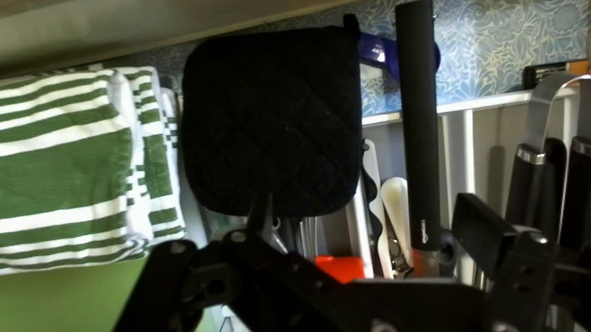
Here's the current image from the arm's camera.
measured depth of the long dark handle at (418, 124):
0.285m.
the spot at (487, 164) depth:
0.345m.
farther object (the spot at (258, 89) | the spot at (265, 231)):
The spot at (258, 89).
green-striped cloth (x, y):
(60, 174)
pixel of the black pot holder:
(273, 120)
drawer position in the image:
(485, 55)
